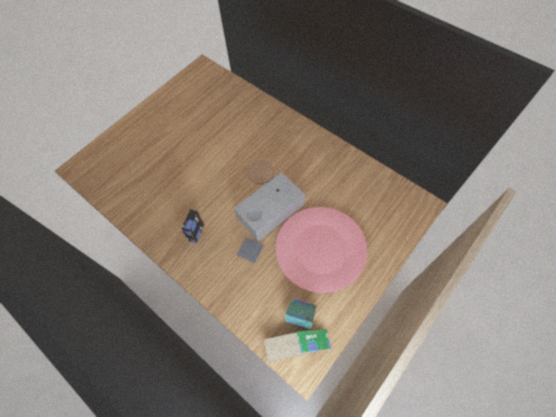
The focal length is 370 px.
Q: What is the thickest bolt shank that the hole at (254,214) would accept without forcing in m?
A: 0.045
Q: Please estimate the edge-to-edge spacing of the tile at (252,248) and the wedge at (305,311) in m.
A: 0.150
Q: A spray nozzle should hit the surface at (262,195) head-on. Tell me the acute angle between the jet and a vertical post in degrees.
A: 0
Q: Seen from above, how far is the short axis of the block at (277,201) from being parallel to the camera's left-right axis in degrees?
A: 53
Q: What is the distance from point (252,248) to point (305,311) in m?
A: 0.250
